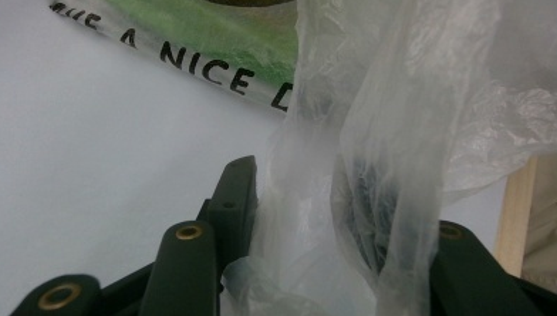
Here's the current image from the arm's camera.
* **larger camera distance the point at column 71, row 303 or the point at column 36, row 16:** The point at column 36, row 16.
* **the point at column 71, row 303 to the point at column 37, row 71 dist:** 14.4 cm.
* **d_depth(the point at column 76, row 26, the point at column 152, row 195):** 2.7 cm.
